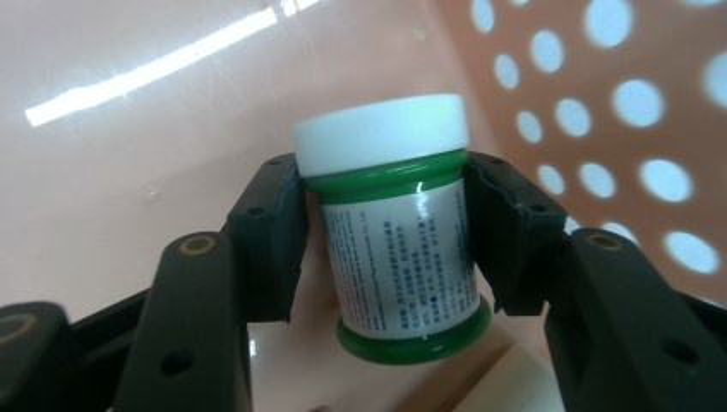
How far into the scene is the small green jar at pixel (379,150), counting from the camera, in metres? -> Roughly 0.078 metres.
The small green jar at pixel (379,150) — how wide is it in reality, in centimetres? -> 3.2 centimetres
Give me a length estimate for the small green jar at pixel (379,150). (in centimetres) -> Around 5.6 centimetres, longest side.
